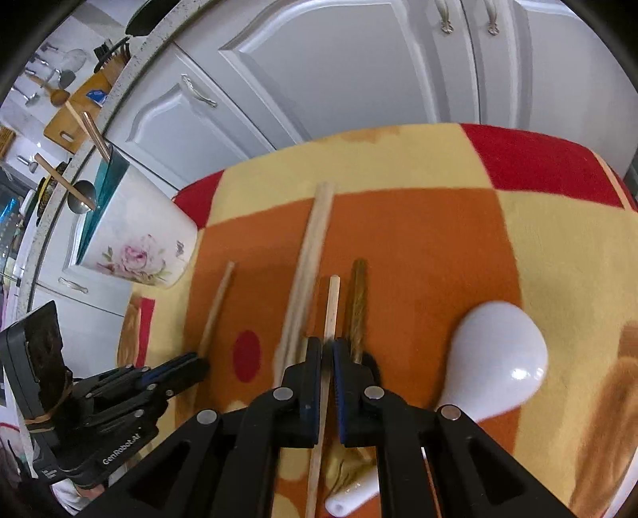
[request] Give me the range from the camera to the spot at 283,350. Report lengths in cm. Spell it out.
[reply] fifteen centimetres
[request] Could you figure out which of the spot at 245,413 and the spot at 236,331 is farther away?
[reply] the spot at 236,331
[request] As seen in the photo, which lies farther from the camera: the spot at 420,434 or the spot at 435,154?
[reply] the spot at 435,154
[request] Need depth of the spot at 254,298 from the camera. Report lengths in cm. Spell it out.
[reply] seventeen centimetres
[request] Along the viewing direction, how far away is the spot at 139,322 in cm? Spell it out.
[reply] twenty-six centimetres
